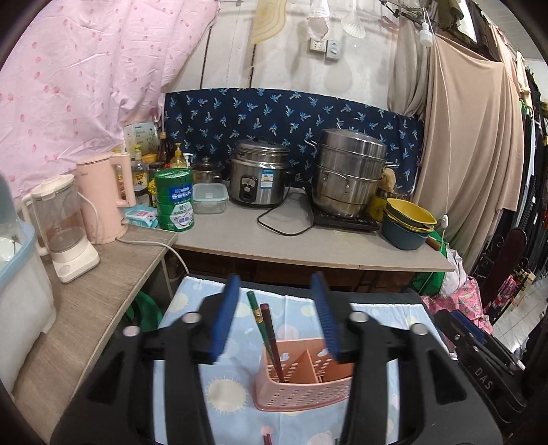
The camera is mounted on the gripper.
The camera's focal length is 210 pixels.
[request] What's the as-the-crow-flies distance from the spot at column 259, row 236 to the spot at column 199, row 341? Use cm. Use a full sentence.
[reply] A string stretched from the spot at column 259, row 236 to the spot at column 199, row 341 would measure 61.9 centimetres.
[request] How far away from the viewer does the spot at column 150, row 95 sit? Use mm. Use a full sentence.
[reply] The spot at column 150, row 95 sits 755 millimetres from the camera.
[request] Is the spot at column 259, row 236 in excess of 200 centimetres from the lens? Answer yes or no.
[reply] no
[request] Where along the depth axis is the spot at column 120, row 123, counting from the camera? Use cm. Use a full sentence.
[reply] The z-distance from the camera to the spot at column 120, row 123 is 68.0 centimetres.
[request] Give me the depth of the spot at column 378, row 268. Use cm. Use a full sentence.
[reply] Along the camera's viewing axis, the spot at column 378, row 268 is 61.2 centimetres out.
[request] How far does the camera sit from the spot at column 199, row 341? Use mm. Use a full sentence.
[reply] Along the camera's viewing axis, the spot at column 199, row 341 is 67 millimetres out.
